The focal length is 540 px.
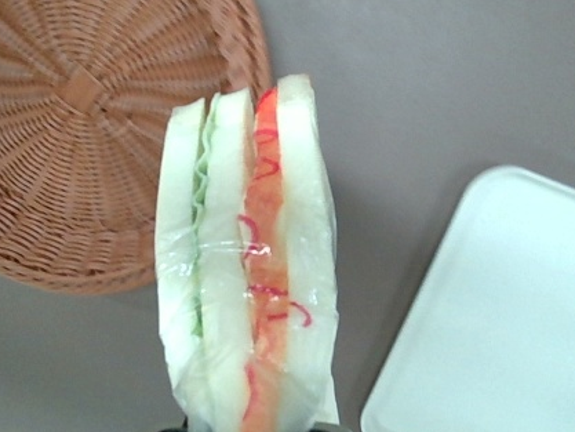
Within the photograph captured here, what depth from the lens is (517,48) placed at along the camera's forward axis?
38.7 centimetres

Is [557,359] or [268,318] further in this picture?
[557,359]

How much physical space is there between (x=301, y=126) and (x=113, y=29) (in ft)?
0.949

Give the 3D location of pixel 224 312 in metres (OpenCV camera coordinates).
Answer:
(-0.015, 0.023, 0.128)

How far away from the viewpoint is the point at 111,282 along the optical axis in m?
0.393

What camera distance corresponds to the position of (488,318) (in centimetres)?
43.0

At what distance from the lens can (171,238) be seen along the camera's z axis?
0.140 meters

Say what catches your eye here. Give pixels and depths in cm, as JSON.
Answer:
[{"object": "wrapped sandwich", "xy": [250, 289], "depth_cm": 13.0}, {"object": "basket", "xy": [53, 80], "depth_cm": 40.8}]

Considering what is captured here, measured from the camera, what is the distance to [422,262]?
427 mm

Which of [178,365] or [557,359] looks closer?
[178,365]

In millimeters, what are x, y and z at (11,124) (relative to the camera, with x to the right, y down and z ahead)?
(-215, -71, 417)

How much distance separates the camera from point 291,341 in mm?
126

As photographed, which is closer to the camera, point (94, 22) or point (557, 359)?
point (94, 22)

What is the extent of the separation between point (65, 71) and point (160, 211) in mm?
312

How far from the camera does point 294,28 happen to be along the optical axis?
1.301ft

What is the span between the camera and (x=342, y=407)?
0.462 m

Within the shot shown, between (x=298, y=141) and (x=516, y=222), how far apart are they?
0.308m

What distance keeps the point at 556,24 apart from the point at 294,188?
1.075ft
